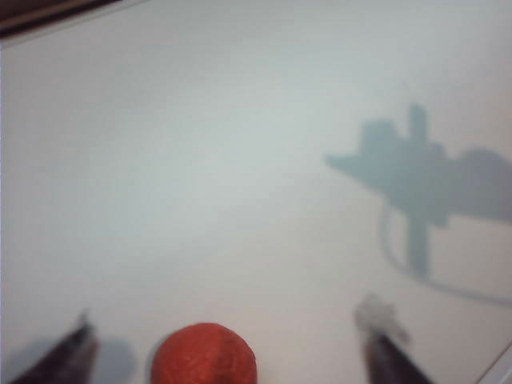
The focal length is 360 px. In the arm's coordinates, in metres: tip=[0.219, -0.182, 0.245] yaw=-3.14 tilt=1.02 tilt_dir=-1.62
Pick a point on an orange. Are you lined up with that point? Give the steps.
Orange: pixel (205, 354)
Going straight down, the gripper lands at: (222, 372)
Offset right in the picture ~ -0.012 m
Offset up in the picture ~ 0.010 m
Picture right, in the arm's axes = (cos(yaw), sin(yaw)) = (cos(-3.14), sin(-3.14)) = (-1.000, -0.002)
Picture up, in the arm's axes = (-sin(yaw), cos(yaw)) = (0.002, -1.000)
Move = offset right * picture right + offset up * picture up = -0.012 * (-1.000, -0.002) + 0.010 * (0.002, -1.000) = (0.012, -0.010) m
New position = tip + move = (0.219, -0.182) + (0.012, -0.010) = (0.231, -0.192) m
Distance to move = sqrt(0.012**2 + (-0.010)**2) = 0.016 m
Lined up (within 0.02 m)? 0.016 < 0.02, so yes
